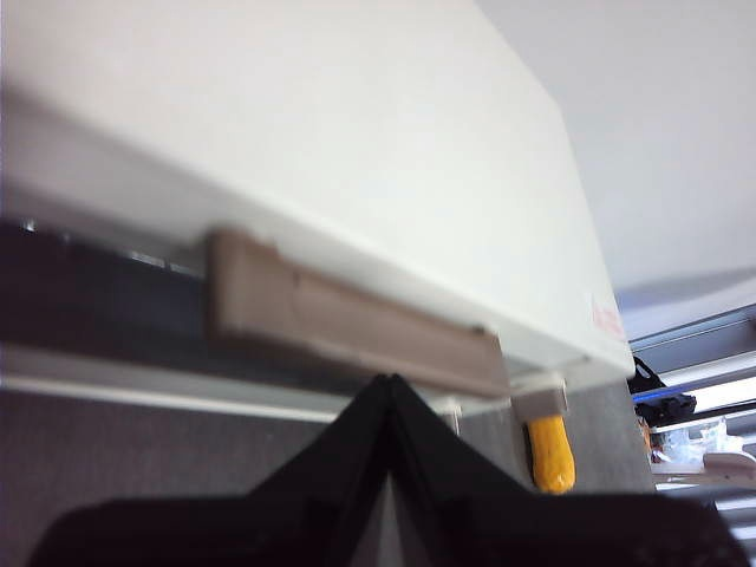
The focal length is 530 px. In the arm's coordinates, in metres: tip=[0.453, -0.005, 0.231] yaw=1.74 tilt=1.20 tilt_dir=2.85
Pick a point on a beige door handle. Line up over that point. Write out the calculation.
Beige door handle: pixel (356, 317)
Going straight down, the gripper lands at: (30, 541)
Offset right in the image ≈ 0.008 m
Offset up in the image ≈ 0.038 m
Image right, in the arm's axes = (cos(yaw), sin(yaw)) = (cos(1.74), sin(1.74)) = (-0.168, 0.986)
Image up, in the arm's axes = (-sin(yaw), cos(yaw)) = (-0.986, -0.168)
Move = offset right * image right + offset up * image up = 0.008 * (-0.168, 0.986) + 0.038 * (-0.986, -0.168) = (-0.039, 0.002) m
Target = tip + move = (0.453, -0.005) + (-0.039, 0.002) = (0.414, -0.003) m
Length of the move = sqrt((-0.039)^2 + 0.002^2) = 0.039 m
Lined up before moving (within 0.02 m)? 0.039 >= 0.02, so no
